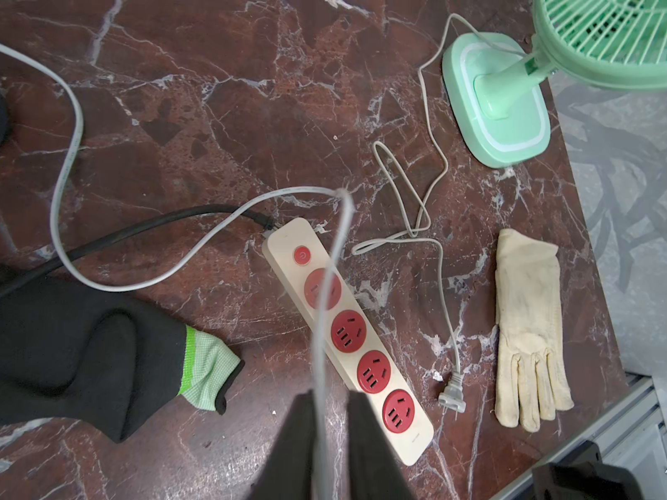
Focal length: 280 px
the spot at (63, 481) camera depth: 19.6 centimetres
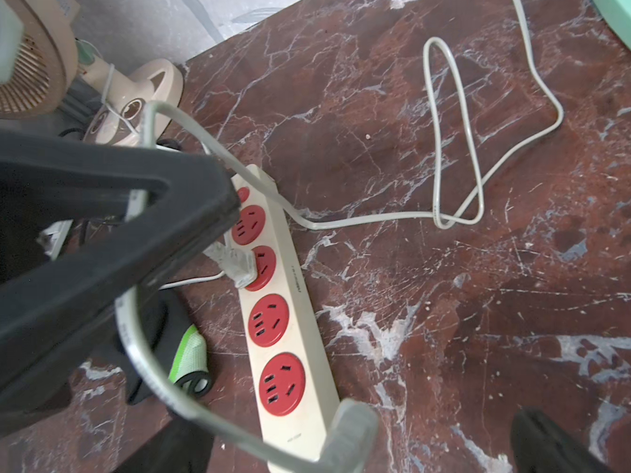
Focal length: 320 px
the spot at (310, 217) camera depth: 30.4 centimetres
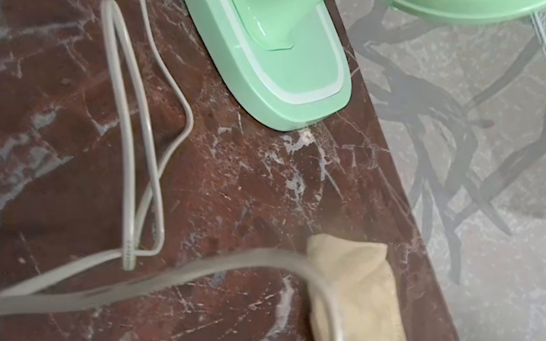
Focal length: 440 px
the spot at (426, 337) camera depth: 46.0 centimetres
